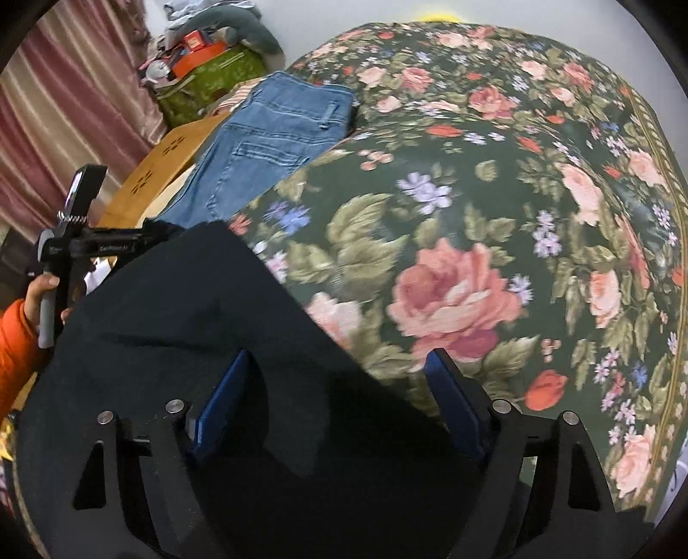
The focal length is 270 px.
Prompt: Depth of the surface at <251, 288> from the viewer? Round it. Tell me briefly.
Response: It's roughly 5 inches from the lens.

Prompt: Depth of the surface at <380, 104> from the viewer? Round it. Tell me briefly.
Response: It's roughly 12 inches from the lens.

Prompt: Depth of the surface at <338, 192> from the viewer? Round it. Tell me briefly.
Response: It's roughly 5 inches from the lens.

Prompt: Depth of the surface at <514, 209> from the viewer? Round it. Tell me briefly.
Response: It's roughly 4 inches from the lens.

